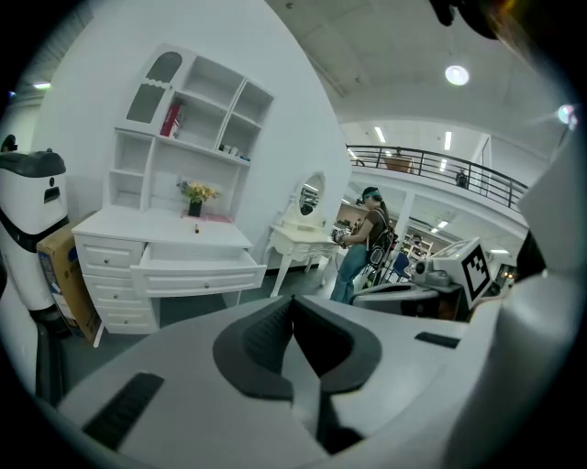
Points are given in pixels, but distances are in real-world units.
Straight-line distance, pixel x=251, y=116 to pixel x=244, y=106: 0.11 meters.
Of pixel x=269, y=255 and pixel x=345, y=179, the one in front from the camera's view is pixel x=269, y=255.
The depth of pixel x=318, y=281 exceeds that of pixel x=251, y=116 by 1.23 meters.
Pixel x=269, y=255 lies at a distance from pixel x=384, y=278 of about 3.16 meters.
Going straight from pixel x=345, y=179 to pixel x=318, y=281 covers 1.89 meters.
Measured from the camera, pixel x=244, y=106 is 0.94 meters away.
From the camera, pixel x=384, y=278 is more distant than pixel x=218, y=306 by 1.96 meters.
